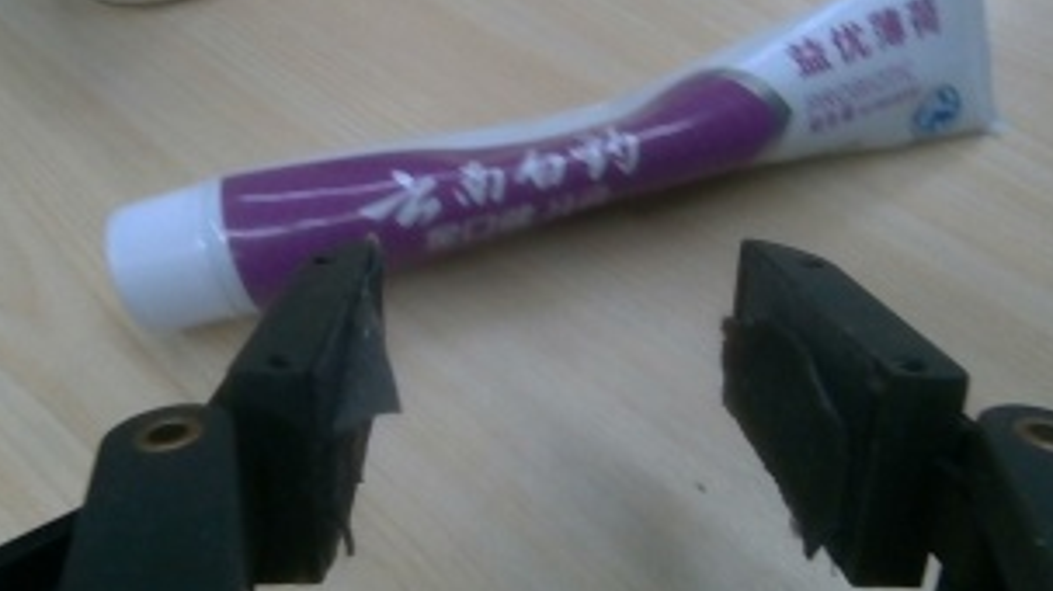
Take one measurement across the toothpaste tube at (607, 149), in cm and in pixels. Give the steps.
True span ≈ 18.8 cm
Edges: (127, 307), (983, 27)
Apparent span = √((983 - 127)² + (307 - 27)²) = 901 px
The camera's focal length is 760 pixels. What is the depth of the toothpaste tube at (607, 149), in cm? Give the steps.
Depth = focal length · true span / apparent span = 760 · 18.8 / 901 = 15.9 cm
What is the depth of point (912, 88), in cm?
16.0
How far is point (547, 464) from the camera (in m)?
0.144
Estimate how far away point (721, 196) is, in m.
0.172
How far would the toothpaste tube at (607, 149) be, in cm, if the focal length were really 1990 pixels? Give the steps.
Depth = focal length · true span / apparent span = 1990 · 18.8 / 901 = 41.5 cm
